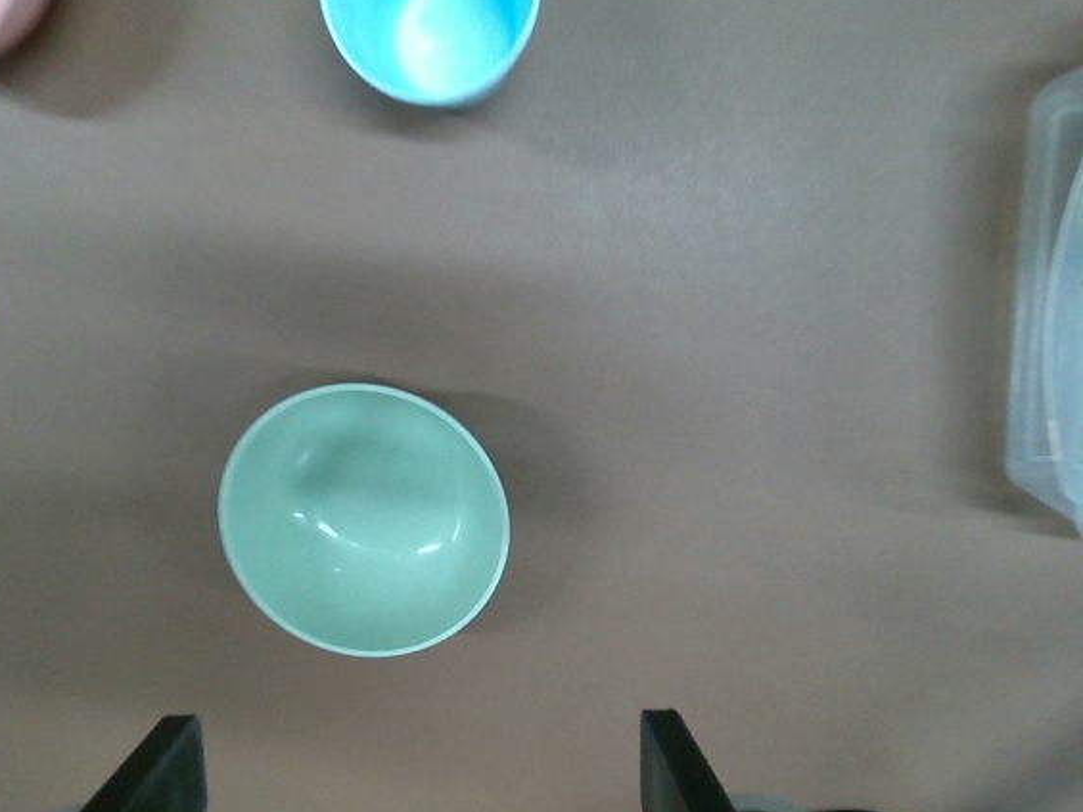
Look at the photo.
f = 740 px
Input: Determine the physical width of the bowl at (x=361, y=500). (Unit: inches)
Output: Close to 5.4 inches.
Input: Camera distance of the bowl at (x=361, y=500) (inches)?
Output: 15.3 inches.
